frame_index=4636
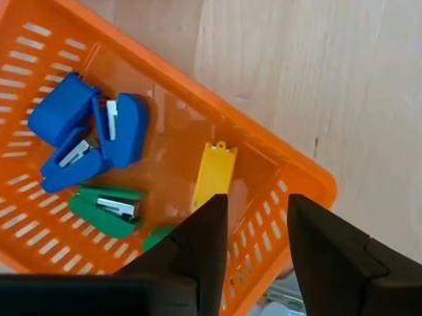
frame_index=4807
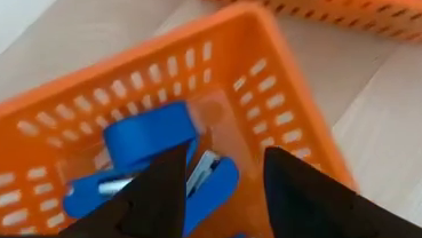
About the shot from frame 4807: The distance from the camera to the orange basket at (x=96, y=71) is 4.6 inches.
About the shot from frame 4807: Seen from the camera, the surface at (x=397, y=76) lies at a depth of 7.5 inches.
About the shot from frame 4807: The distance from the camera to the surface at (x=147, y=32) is 7.0 inches.
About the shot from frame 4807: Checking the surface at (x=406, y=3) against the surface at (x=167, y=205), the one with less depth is the surface at (x=167, y=205).
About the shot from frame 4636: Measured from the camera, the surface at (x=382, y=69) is 6.9 inches away.
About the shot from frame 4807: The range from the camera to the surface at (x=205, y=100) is 6.9 inches.
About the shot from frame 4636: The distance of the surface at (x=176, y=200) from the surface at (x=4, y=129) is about 3.8 inches.
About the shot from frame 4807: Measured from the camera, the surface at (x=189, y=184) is 6.1 inches away.
